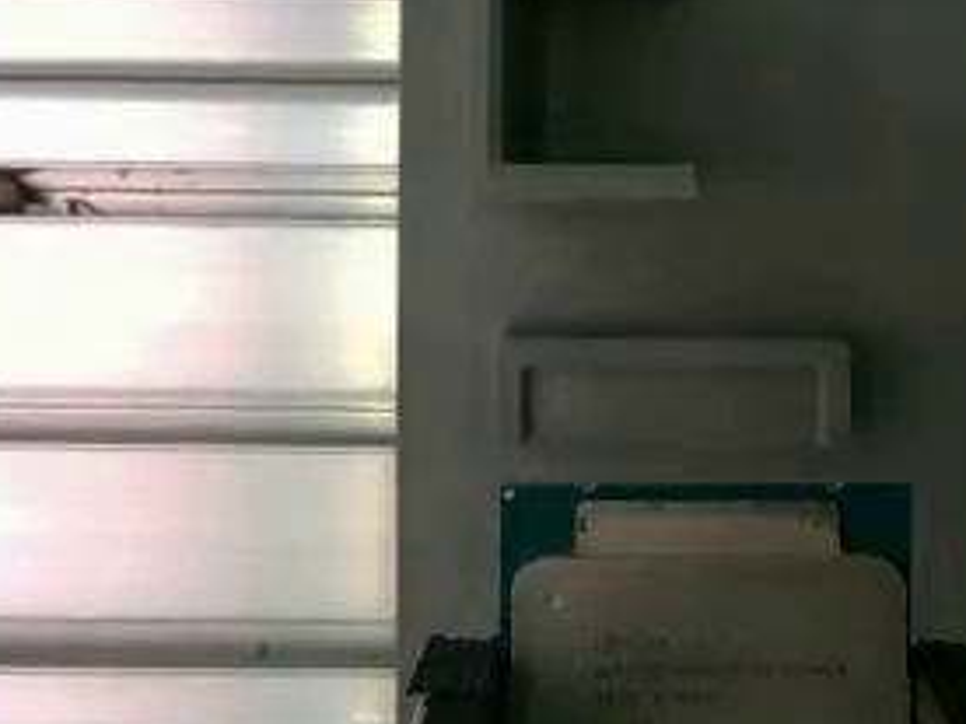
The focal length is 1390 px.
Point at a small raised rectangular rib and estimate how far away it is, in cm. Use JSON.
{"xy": [677, 389], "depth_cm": 22.8}
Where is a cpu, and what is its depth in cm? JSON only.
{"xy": [705, 708], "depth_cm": 14.2}
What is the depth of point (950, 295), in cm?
23.7
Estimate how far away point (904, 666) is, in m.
0.144
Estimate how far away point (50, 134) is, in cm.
24.0
